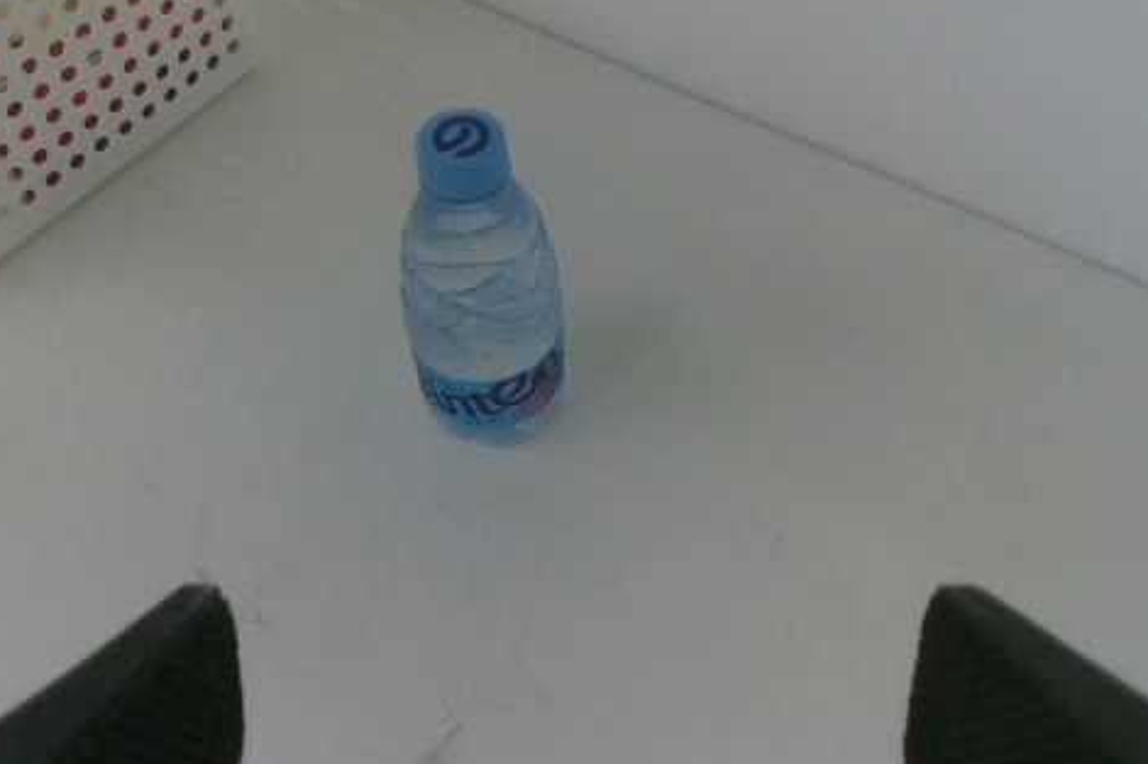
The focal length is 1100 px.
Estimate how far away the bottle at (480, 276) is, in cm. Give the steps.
True size: about 6.2 cm
Edges: (400, 281), (559, 272)
Size in the image = sqrt((559 - 400)^2 + (281 - 272)^2) = 159 px
Distance from the camera = focal length * true size / size in the image = 1100 * 6.2 / 159 = 42.9 cm
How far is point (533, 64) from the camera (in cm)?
63.0
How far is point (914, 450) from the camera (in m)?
0.483
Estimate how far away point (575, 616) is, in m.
0.445
